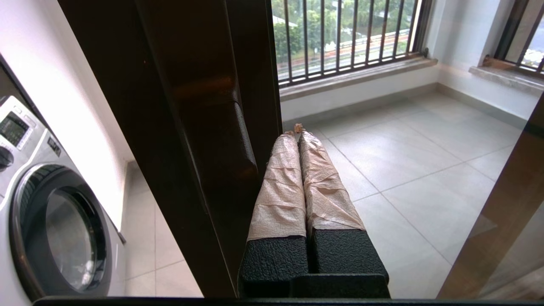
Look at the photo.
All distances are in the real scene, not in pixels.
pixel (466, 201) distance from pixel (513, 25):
5 feet
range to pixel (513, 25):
7 feet
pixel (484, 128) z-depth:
6 feet
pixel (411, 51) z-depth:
9 feet
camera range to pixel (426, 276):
4 feet
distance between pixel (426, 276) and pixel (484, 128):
4 feet
